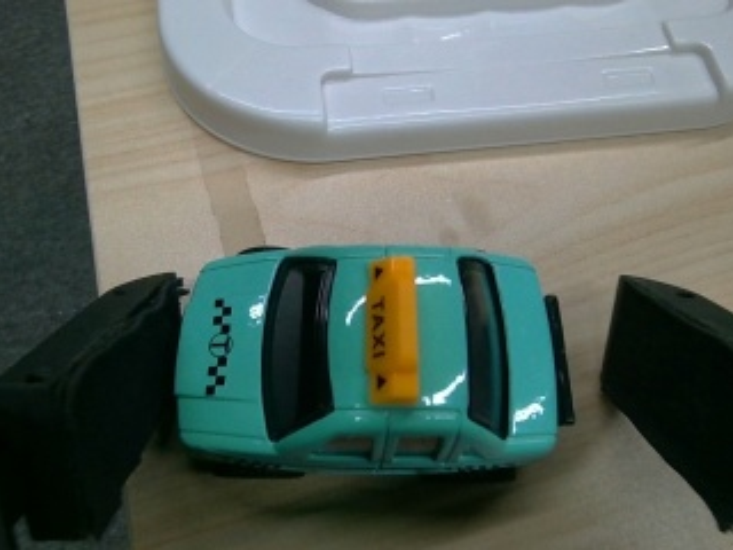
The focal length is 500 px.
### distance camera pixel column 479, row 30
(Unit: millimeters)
126

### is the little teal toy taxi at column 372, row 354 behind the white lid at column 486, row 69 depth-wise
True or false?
false

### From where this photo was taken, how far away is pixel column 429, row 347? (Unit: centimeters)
7.4

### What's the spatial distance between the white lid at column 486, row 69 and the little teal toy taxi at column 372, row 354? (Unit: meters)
0.081

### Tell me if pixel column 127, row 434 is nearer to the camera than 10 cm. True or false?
true

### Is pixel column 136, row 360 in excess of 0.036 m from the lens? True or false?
true

